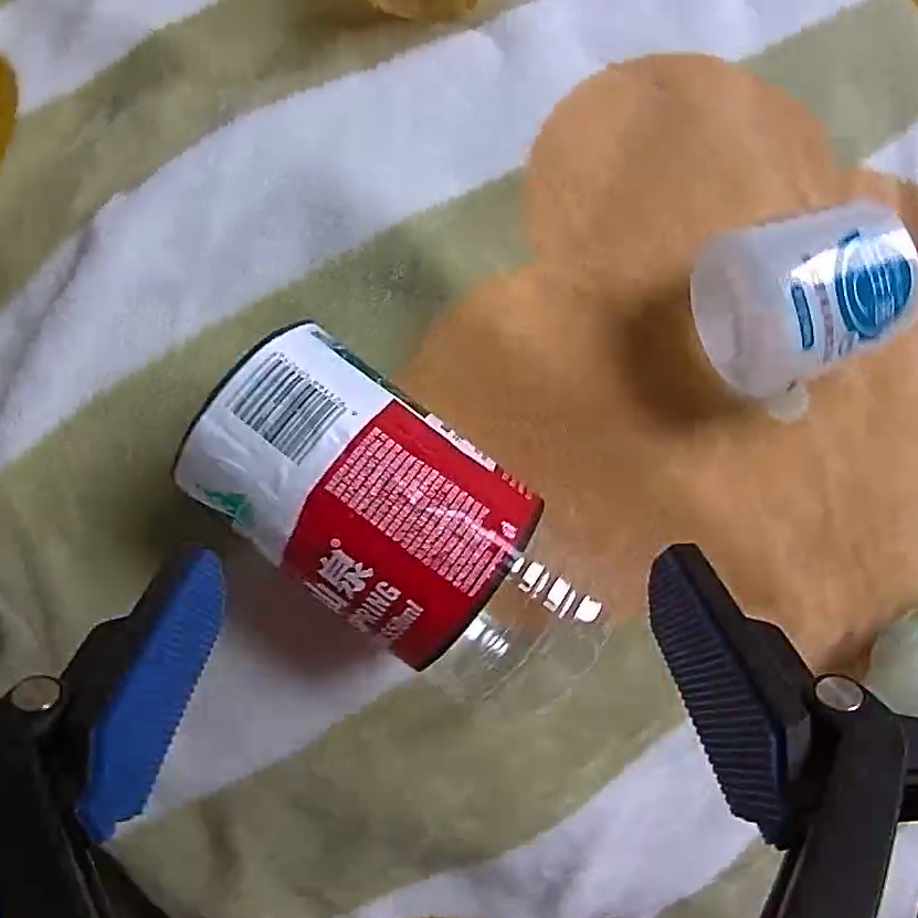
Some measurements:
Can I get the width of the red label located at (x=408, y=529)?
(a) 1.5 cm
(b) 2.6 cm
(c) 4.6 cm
(c)
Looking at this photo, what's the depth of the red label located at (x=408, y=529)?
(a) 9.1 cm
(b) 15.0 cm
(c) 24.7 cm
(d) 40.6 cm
(b)
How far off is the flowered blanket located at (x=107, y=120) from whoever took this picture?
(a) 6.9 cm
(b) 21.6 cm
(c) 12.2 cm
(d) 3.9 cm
(b)
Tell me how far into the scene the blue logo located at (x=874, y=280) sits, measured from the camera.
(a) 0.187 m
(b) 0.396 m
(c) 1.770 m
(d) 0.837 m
(a)
